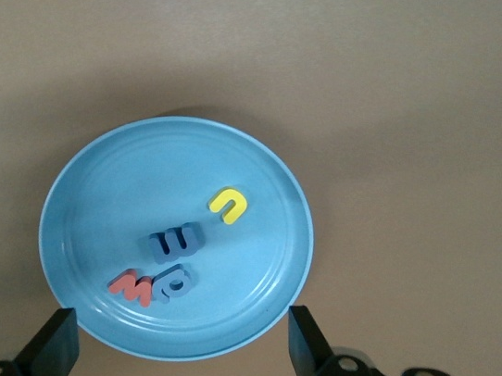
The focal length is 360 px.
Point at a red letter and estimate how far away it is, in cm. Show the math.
Pixel: (130, 285)
Endpoints: (116, 278), (151, 294)
Size in pixels = sqrt((151 - 116)^2 + (294 - 278)^2) = 38 px
Actual size: about 3.1 cm
Distance = focal length * actual size / size in pixels = 360 * 3.1 / 38 = 29.4 cm
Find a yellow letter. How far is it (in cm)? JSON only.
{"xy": [240, 203], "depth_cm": 26.3}
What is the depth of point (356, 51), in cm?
24.3
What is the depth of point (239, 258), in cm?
28.2
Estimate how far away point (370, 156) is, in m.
0.267
